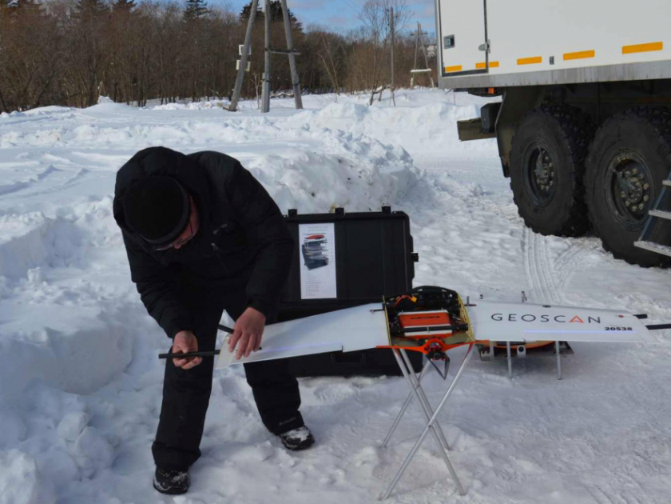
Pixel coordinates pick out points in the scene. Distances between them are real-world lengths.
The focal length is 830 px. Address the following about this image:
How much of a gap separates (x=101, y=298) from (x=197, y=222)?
228 cm

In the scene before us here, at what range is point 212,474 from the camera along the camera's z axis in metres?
3.58

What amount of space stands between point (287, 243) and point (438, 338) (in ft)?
2.45

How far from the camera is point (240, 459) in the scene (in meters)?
3.72

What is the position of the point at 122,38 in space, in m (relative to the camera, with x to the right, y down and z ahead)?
(-8.63, -8.63, 33.39)

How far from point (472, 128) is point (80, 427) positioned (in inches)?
291

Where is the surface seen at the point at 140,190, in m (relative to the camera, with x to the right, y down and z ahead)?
(-0.69, -0.22, 2.92)

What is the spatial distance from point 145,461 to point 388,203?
634 cm

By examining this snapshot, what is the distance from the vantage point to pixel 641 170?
6.95m

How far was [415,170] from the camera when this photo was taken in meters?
11.1

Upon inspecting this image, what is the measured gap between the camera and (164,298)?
3420 millimetres

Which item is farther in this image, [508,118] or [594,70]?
[508,118]

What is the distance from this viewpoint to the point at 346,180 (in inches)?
372

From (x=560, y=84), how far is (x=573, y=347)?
3555 mm

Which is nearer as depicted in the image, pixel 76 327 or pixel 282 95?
pixel 76 327

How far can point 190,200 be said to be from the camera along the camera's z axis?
309cm

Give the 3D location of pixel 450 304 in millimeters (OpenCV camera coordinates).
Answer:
(483, 219, 3469)

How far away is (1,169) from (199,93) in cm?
2838

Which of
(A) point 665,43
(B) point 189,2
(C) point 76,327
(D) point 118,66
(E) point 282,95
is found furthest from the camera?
(B) point 189,2

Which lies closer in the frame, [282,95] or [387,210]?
[387,210]

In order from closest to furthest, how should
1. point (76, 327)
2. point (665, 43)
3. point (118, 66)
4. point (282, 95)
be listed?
1. point (76, 327)
2. point (665, 43)
3. point (118, 66)
4. point (282, 95)

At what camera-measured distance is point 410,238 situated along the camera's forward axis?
4.81m

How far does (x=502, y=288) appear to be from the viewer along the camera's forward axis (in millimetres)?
6569
